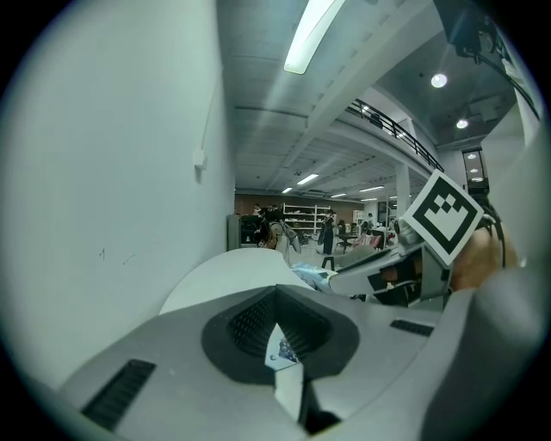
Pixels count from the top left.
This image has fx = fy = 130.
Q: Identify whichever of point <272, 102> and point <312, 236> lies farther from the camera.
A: point <312, 236>
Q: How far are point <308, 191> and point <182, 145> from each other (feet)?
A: about 16.5 ft
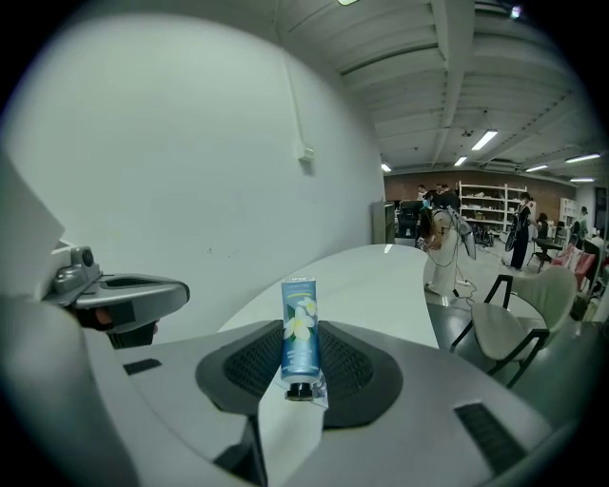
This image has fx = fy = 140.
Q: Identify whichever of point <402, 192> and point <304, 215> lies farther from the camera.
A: point <402, 192>
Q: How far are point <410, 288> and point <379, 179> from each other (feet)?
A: about 6.2 ft
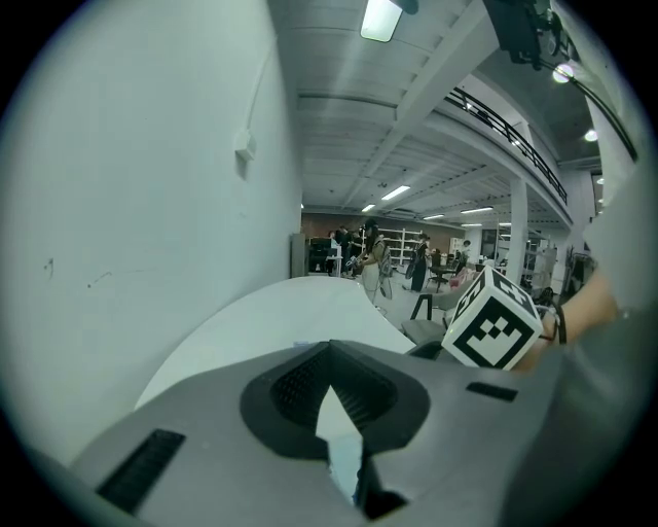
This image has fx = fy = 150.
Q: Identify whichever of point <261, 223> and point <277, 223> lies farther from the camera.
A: point <277, 223>
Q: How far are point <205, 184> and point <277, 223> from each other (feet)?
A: about 2.4 ft
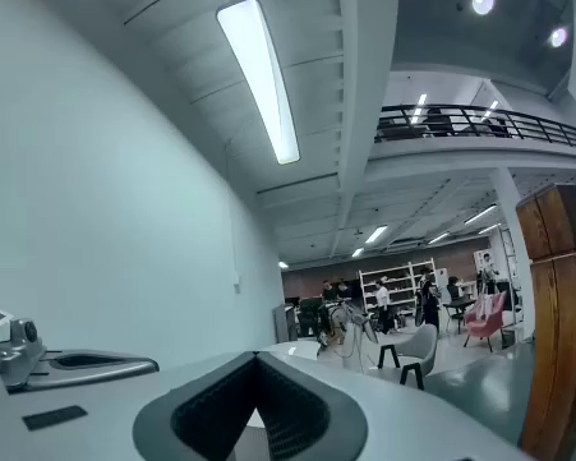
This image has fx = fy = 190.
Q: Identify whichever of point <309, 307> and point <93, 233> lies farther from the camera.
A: point <309, 307>
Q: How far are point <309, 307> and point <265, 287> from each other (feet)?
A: about 8.5 ft
